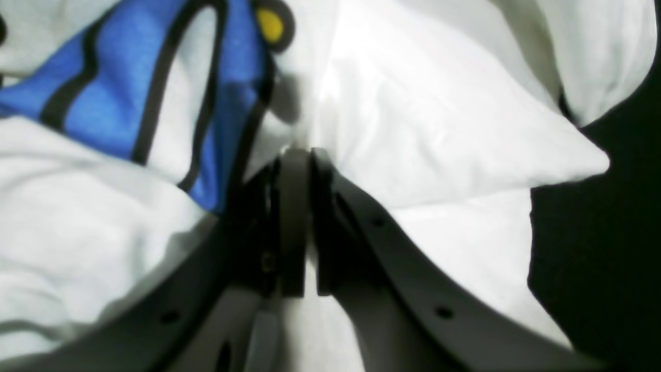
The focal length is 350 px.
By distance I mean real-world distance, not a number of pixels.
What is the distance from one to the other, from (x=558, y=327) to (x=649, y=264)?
0.172 feet

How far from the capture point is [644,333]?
0.499 ft

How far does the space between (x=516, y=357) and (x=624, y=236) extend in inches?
5.35

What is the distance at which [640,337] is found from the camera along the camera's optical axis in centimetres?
15.1

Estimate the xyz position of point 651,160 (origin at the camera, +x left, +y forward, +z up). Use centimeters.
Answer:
(-13.6, 15.6, 1.1)

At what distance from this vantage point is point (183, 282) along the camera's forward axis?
6.4cm

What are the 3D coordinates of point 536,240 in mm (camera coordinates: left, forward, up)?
(-76, 134, -20)

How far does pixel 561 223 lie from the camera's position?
14.0cm

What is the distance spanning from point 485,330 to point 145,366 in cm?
5.0

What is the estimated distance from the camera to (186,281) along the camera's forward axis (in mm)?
64

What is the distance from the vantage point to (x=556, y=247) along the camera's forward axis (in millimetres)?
139

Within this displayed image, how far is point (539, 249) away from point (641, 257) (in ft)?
0.177

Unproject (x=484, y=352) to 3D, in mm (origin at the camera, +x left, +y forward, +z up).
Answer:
(-22, 51, -24)

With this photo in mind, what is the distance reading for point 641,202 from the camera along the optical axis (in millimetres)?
153

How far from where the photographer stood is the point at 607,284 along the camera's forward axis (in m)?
0.147

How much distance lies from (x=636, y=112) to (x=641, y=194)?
0.114 ft

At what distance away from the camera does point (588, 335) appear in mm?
144

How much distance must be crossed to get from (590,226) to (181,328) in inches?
6.16
